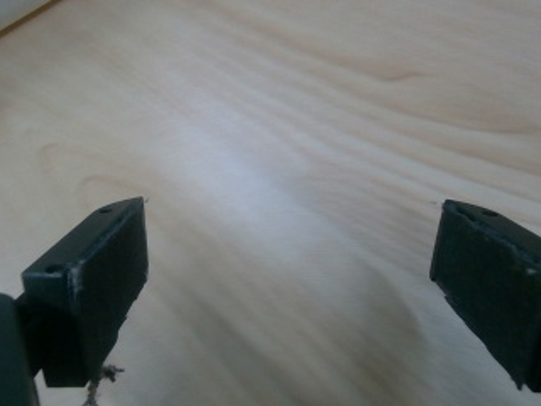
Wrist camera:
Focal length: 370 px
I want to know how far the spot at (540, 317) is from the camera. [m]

0.07 m or so.

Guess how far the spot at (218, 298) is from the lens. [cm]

Maybe 12 cm.

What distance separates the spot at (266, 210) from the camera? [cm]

14 cm or so.

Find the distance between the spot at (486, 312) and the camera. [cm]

About 8 cm.

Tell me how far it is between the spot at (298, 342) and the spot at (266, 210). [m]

It's about 0.05 m.

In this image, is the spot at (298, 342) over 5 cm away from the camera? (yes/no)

Yes

